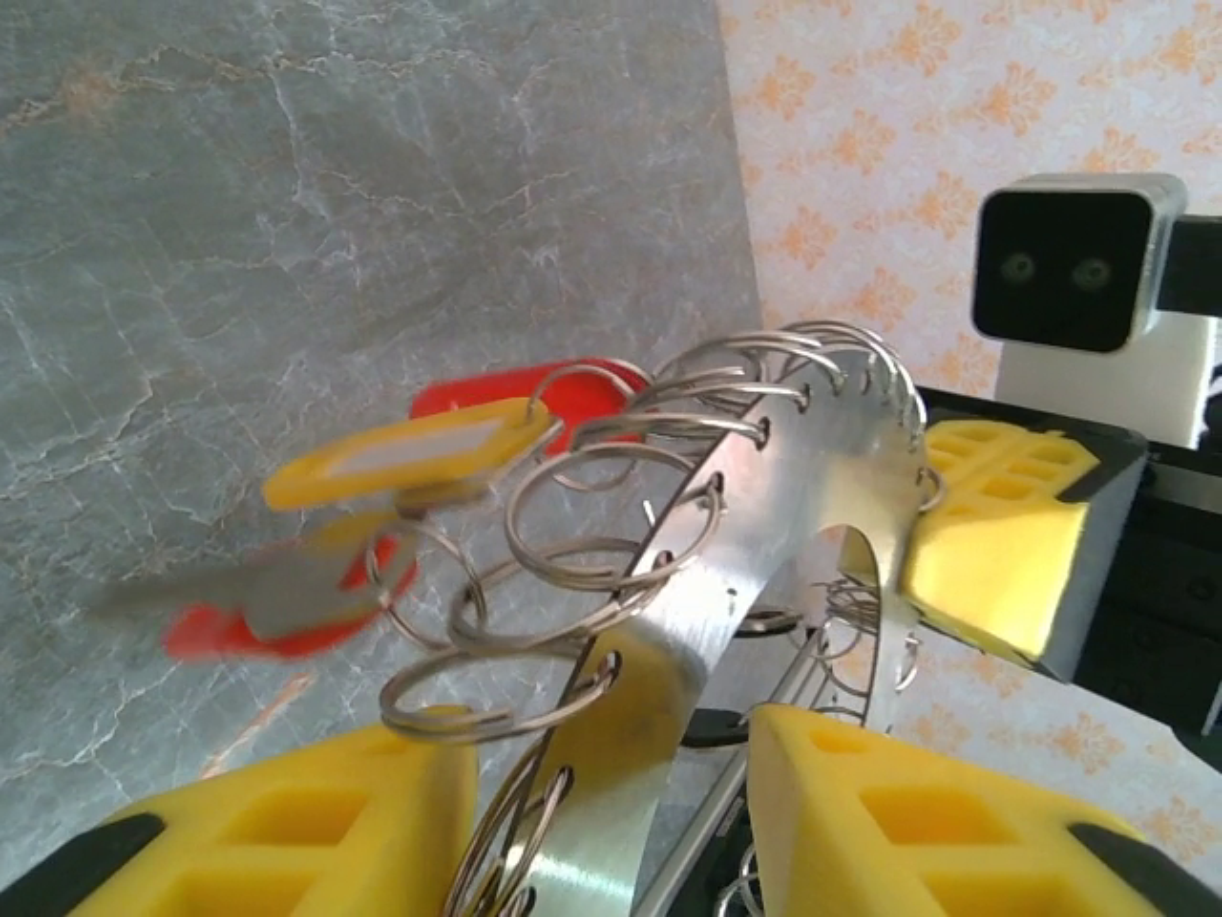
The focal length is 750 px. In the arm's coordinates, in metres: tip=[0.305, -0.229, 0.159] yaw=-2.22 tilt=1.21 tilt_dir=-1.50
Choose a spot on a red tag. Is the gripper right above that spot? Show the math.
Red tag: pixel (210, 631)
Spot straight below the gripper: (611, 738)
Gap right in the picture ≈ 0.044 m (measured in the arm's xy plane; from this camera angle, the point appears left of the landing spot)
Gap up in the picture ≈ 0.013 m
Picture right, in the arm's axes = (cos(yaw), sin(yaw)) = (cos(-2.22), sin(-2.22)) = (-0.605, -0.797)
Picture up, in the arm's axes = (-sin(yaw), cos(yaw)) = (0.797, -0.605)
Move = gap right * picture right + gap up * picture up = 0.044 * (-0.605, -0.797) + 0.013 * (0.797, -0.605) = (-0.016, -0.043) m
Target = tip + move = (0.305, -0.229) + (-0.016, -0.043) = (0.289, -0.272) m
Distance to move = sqrt((-0.016)^2 + (-0.043)^2) = 0.046 m
Lined up (within 0.02 m)? 0.046 >= 0.02, so no
